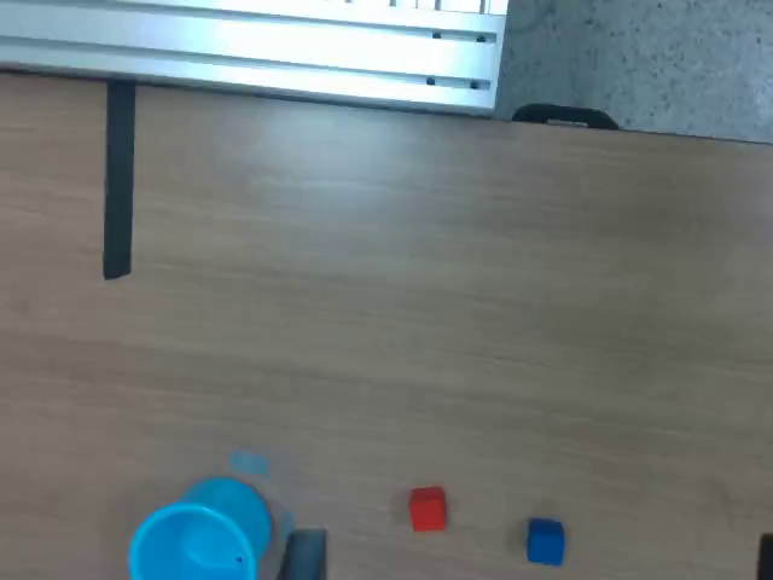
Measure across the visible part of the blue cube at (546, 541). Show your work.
True size ~ 3.0 cm
Edge pixels: (526, 540), (565, 543)
Size in the image = sqrt((565 - 526)**2 + (543 - 540)**2) = 39 px
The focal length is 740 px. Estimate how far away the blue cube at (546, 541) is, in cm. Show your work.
Distance from the camera = focal length * true size / size in the image = 740 * 3.0 / 39 = 56.9 cm
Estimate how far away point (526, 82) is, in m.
1.186
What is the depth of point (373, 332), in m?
0.591
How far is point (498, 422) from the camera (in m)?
0.591
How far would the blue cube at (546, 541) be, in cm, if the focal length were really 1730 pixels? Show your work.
Distance from the camera = focal length * true size / size in the image = 1730 * 3.0 / 39 = 133.1 cm
